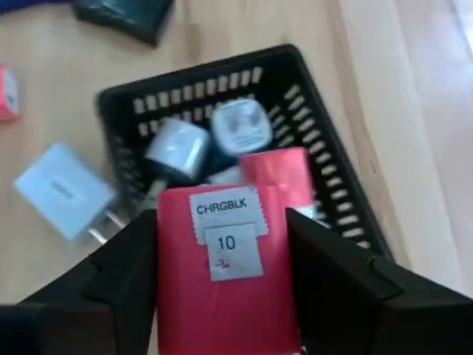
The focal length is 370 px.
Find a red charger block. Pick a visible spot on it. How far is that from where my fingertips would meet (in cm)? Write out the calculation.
Where the fingertips would meet: at (228, 232), depth ~ 10.9 cm
Red charger block: at (228, 272), depth ~ 8.6 cm
Forward = object depth - fingertip depth = 8.6 - 10.9 = -2.3 cm
Right of the fingertips ~ -0.2 cm
Down from the fingertips ~ 0.6 cm
Total distance = sqrt(forward**2 + right**2 + down**2) = sqrt((-2.3)**2 + (-0.2)**2 + 0.6**2) = 2.4 cm
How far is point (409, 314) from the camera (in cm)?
5.0
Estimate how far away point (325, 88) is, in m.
0.258
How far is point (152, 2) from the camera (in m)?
0.248
